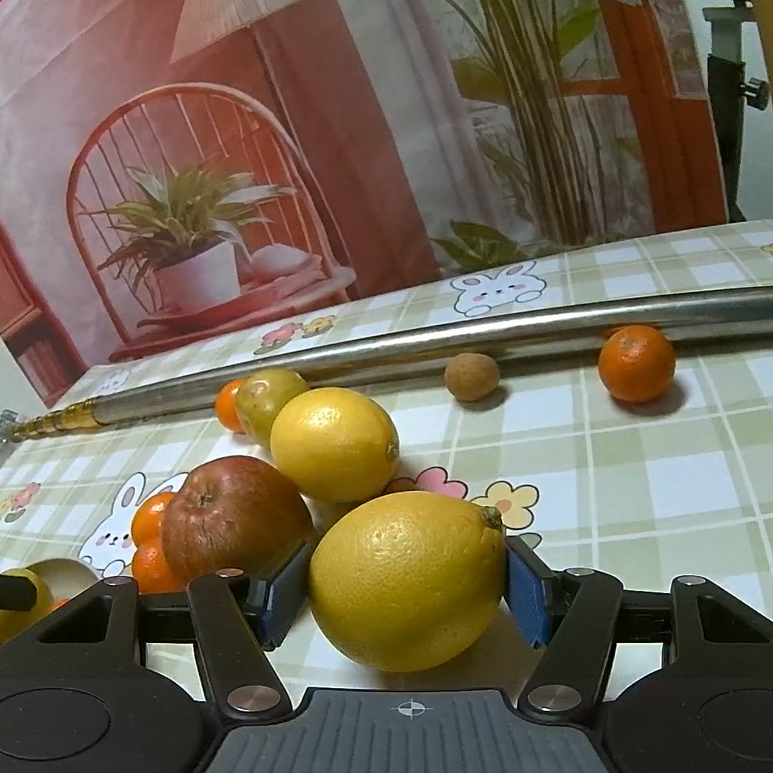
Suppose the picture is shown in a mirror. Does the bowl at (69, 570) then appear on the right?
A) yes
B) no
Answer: A) yes
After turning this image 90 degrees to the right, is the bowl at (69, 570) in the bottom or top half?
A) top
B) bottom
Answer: A) top
